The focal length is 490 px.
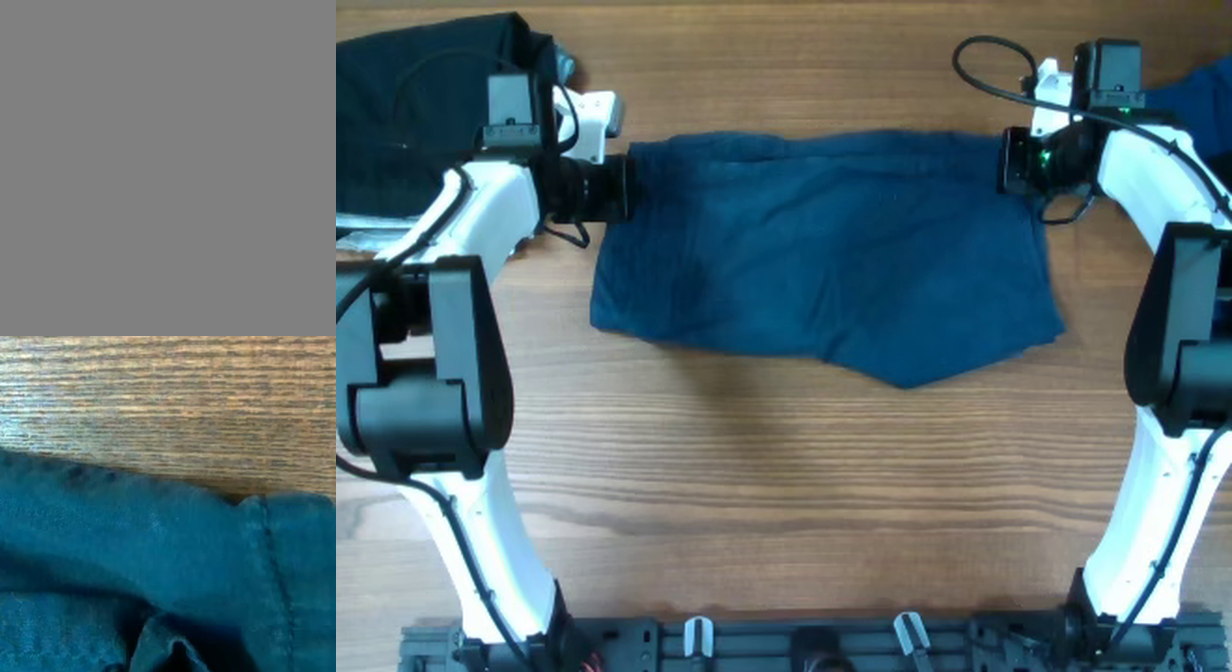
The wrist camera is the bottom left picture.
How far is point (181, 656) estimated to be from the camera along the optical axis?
0.10 m

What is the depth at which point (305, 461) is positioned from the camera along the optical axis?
0.10 m

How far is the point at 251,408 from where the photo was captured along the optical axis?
0.10 m

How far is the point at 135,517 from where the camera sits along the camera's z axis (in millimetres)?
99

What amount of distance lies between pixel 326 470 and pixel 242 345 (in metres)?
0.03

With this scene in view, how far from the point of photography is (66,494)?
0.10 metres

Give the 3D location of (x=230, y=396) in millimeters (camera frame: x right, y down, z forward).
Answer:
(12, -21, 99)

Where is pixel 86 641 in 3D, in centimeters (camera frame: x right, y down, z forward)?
(-1.7, 2.9, 10.2)

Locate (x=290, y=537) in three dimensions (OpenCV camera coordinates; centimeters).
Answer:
(2.3, 0.6, 9.3)

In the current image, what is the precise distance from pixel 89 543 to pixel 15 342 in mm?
48

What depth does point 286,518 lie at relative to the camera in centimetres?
9.3

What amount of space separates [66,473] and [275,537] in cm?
4.5

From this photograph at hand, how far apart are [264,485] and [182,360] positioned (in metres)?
0.03

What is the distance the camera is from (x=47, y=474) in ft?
0.34

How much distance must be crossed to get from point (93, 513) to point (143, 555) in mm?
14

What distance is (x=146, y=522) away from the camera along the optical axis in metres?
0.10

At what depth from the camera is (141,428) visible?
0.10 m
